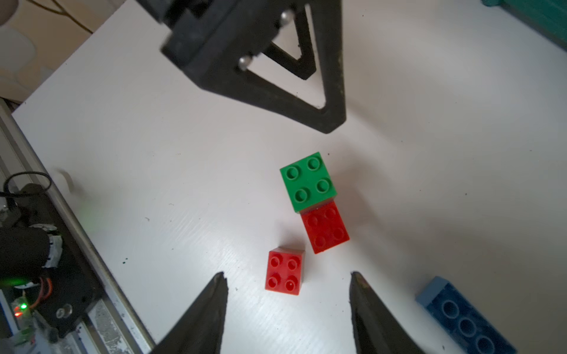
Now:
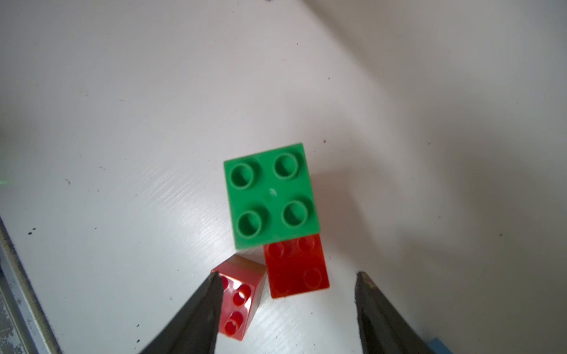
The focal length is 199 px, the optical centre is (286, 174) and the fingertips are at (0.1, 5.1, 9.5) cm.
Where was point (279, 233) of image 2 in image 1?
[316, 198]
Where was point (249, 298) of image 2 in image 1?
[298, 265]
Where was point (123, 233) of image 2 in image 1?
[194, 247]
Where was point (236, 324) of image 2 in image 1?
[293, 282]
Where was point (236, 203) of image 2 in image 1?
[291, 187]
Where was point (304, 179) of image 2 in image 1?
[324, 169]
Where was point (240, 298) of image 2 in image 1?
[293, 265]
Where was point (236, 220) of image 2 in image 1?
[293, 194]
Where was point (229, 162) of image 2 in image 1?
[283, 168]
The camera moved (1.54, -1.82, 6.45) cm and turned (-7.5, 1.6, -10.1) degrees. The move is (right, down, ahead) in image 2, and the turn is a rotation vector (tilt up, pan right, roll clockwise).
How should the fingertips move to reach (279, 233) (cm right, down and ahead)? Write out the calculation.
In image 1: (316, 198)
Lens distortion: small
Corrected for the turn = (316, 198) rotated by (7.5, -1.6, 10.1) degrees = (308, 176)
Disparity in y = 176 − 233 = -57 px
Pixels from centre = 176 − 174 = 2 px
Depth = (focal length × move down − pixels from centre × move ahead) ÷ disparity = (199 × (-1.82) − 2 × 6.45) ÷ (-57) = (-362.18 − 12.9) ÷ (-57) = -375.08 ÷ (-57) = 6.6 cm
Right of the camera ≈ -0.2 cm
Down from the camera ≈ 1.8 cm
From the fingertips = (right, down, depth) − fingertips = (-0.2, 1.8, 6.6) − (0.1, 5.1, 9.5) = (-0.3, -3.3, -2.9) cm
Between the fingers? no
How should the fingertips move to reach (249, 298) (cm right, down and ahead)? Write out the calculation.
In image 1: (298, 265)
Lens distortion: small
Corrected for the turn = (298, 265) rotated by (7.5, -1.6, 10.1) degrees = (279, 235)
Disparity in y = 235 − 298 = -63 px
Pixels from centre = 235 − 174 = 61 px
Depth = (focal length × move down − pixels from centre × move ahead) ÷ disparity = (199 × (-1.82) − 61 × 6.45) ÷ (-63) = (-362.18 − 393.45) ÷ (-63) = -755.63 ÷ (-63) = 12.0 cm
Right of the camera ≈ -2.3 cm
Down from the camera ≈ 7.0 cm
From the fingertips = (right, down, depth) − fingertips = (-2.3, 7.0, 12.0) − (0.1, 5.1, 9.5) = (-2.4, 1.9, 2.5) cm
Between the fingers? no
